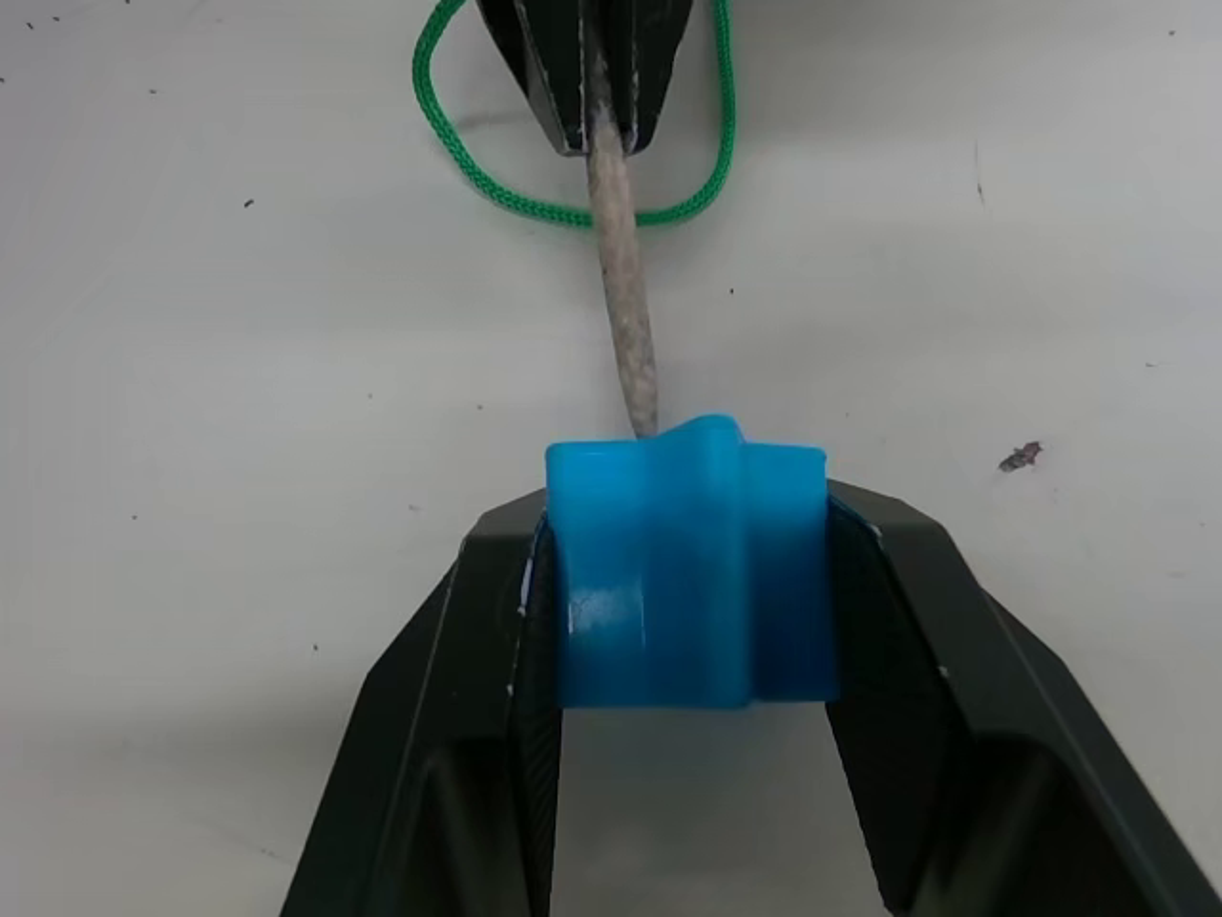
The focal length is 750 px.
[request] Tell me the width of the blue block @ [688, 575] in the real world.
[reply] 2.8 cm
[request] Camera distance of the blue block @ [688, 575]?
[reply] The blue block @ [688, 575] sits about 7.6 cm away.
